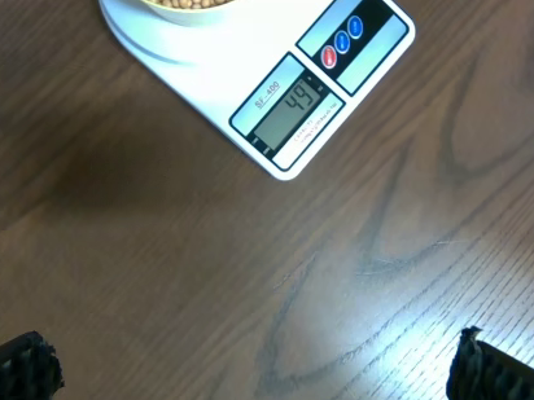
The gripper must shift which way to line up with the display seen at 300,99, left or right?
right
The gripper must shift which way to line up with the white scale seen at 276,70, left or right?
right
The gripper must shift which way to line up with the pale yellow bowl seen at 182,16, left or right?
left
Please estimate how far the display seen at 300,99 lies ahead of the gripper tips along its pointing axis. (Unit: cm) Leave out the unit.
23.4
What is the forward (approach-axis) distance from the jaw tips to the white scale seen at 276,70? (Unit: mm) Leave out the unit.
241
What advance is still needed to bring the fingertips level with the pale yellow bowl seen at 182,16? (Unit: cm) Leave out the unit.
20.2
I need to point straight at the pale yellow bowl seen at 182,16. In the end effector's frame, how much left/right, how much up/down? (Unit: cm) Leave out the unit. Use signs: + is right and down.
-4.3, -6.9
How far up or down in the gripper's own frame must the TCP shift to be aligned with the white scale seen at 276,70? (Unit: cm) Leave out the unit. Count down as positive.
-3.4
